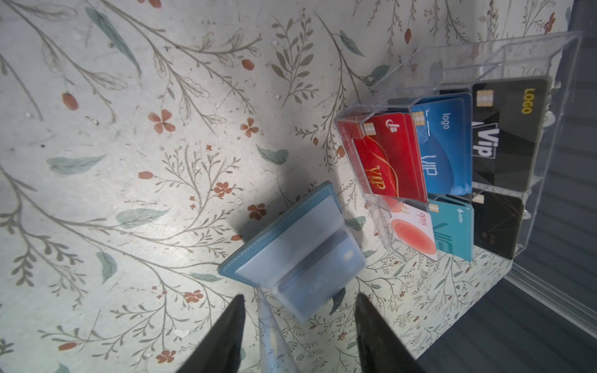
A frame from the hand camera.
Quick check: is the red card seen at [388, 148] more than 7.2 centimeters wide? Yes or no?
No.
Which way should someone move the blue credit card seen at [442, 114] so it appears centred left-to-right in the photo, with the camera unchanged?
left
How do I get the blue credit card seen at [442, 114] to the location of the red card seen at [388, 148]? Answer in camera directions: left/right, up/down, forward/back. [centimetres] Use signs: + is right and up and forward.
-2.5, -1.7, +2.7
